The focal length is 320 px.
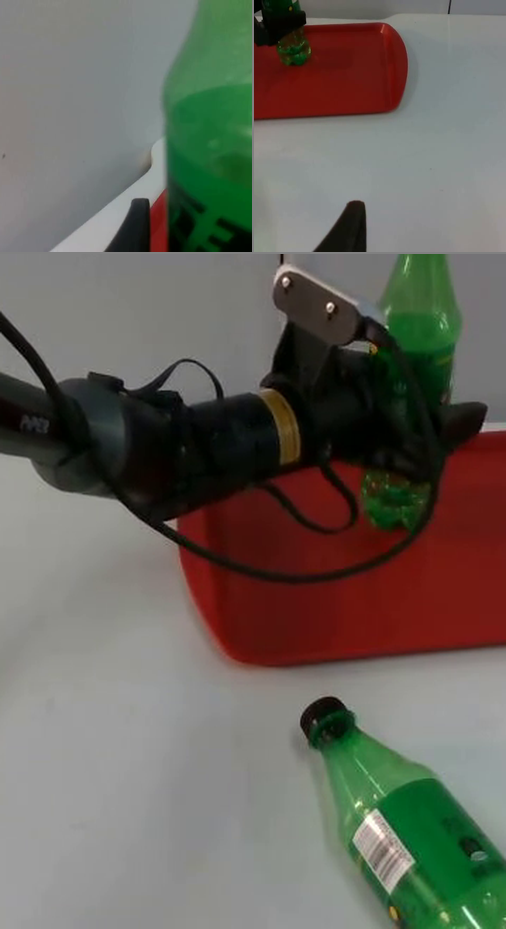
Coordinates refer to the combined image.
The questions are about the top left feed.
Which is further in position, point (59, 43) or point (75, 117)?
point (75, 117)

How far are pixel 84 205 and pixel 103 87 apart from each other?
11.1 centimetres

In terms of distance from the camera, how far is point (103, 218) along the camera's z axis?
26.9cm

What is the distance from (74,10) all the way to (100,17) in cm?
2.8

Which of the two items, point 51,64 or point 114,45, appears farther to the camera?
point 114,45

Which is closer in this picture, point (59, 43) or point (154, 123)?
point (59, 43)

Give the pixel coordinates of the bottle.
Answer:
(230, 157)

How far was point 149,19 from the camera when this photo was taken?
0.311 metres

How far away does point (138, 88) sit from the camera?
325 mm

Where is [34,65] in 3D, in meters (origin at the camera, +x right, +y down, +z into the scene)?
(-0.062, -0.041, 0.225)

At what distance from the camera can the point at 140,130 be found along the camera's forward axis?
347 millimetres

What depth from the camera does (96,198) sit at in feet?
1.031

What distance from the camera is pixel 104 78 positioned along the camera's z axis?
0.282 m

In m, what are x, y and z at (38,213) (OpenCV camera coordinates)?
(-0.070, 0.070, 0.261)

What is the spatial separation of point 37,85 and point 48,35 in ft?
0.116

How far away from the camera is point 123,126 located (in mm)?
321

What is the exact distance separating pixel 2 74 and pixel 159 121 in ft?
0.679

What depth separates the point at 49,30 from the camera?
0.747 ft
